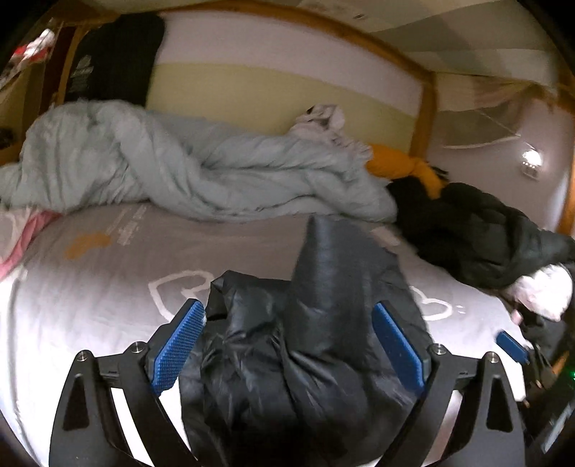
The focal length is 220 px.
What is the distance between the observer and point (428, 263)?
1.904 feet

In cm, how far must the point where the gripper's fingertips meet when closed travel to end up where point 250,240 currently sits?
40.9

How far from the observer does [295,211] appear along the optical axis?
69.5 centimetres

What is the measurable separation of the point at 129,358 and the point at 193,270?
36.0 centimetres

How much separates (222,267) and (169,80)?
889 mm

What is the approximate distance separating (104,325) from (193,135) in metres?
0.61

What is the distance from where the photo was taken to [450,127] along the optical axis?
31.66 inches

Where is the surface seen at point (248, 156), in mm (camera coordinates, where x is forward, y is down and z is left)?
(618, -246, 112)

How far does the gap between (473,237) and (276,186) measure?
587 mm

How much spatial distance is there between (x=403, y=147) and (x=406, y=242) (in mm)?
760

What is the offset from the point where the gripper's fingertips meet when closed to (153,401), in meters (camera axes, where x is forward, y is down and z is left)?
(-0.087, 0.014, 0.040)

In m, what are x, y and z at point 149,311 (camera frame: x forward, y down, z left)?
(0.282, 0.110, 0.211)

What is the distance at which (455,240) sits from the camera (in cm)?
48.7

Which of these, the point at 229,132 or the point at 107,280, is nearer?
the point at 107,280

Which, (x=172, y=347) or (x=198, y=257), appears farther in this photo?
(x=198, y=257)

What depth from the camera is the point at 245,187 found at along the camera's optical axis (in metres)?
0.61

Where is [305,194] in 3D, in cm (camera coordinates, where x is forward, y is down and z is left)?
(71.8, -14.9, -6.3)

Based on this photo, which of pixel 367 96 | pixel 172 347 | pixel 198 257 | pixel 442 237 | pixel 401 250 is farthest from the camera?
pixel 367 96

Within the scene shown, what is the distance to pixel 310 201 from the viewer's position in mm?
727

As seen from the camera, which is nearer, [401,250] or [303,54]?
[401,250]

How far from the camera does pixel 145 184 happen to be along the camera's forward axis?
19.76 inches

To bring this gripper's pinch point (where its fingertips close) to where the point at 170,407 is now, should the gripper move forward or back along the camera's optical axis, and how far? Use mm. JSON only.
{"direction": "forward", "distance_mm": 39}

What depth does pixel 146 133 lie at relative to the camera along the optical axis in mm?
467

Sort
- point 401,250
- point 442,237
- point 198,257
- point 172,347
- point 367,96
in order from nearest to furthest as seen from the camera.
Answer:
1. point 172,347
2. point 198,257
3. point 442,237
4. point 401,250
5. point 367,96

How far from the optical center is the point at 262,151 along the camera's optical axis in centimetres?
62.1

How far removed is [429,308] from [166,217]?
27.09 inches

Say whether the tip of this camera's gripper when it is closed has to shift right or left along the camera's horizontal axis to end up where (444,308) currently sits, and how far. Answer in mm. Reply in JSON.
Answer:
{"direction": "right", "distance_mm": 360}
